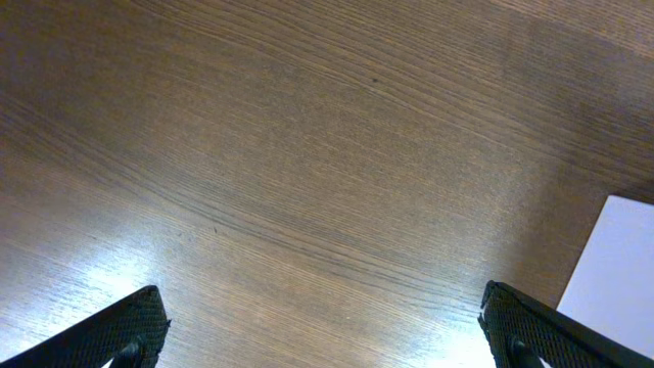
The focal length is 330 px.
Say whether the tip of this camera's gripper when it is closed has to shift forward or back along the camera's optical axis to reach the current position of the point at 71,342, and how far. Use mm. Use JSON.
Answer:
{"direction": "back", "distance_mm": 33}

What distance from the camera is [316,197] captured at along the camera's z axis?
1.022 ft

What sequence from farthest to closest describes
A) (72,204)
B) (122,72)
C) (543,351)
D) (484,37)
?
(72,204), (122,72), (484,37), (543,351)

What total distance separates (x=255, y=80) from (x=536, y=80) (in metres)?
0.24

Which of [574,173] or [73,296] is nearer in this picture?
[574,173]

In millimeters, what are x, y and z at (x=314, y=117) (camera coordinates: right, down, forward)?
(-12, -61, 300)

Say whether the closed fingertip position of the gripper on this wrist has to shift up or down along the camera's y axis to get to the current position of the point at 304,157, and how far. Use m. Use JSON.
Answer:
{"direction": "up", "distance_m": 0.058}

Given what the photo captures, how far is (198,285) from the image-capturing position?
338mm

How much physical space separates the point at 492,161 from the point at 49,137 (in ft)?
1.39

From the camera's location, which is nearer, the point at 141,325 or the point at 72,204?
the point at 141,325

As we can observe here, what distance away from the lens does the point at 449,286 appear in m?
0.32

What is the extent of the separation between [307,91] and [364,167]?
0.279ft

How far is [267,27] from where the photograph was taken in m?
0.29

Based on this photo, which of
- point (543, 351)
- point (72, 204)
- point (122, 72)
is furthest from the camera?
point (72, 204)

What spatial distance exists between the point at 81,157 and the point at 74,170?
1.5 cm

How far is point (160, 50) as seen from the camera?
302 millimetres

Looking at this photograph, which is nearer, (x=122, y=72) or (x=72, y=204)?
(x=122, y=72)

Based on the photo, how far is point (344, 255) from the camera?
319 millimetres

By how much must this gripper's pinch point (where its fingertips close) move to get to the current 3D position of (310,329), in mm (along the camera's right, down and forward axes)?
(-17, 113, 240)

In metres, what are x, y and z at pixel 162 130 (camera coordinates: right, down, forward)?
(-0.157, -0.052, 0.314)

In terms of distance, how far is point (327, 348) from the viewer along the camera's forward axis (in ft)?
1.10

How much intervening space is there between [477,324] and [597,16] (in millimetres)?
286

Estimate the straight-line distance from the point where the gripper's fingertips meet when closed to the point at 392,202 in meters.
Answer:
0.22

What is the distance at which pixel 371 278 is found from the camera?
0.32 meters

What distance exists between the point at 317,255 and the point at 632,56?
316 mm

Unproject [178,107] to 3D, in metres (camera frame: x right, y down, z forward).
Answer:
(-0.140, -0.072, 0.309)

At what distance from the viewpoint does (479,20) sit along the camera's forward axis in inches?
10.82
